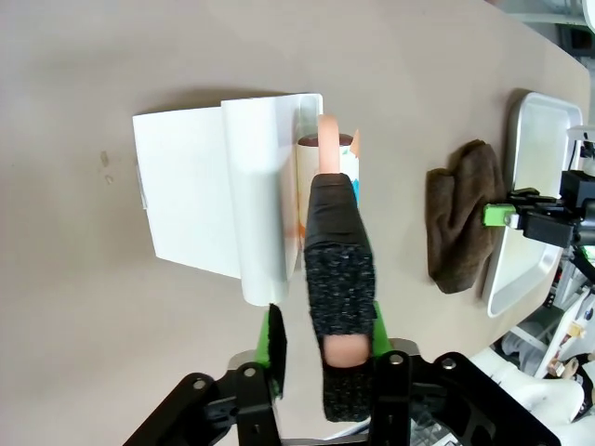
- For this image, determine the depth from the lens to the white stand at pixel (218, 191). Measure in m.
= 0.180
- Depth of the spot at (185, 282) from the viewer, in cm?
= 25.3
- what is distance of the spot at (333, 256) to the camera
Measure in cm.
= 9.3
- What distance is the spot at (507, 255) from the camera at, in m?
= 0.500
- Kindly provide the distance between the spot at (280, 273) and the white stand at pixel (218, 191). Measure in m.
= 0.056
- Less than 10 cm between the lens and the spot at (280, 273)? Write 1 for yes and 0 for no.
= 0
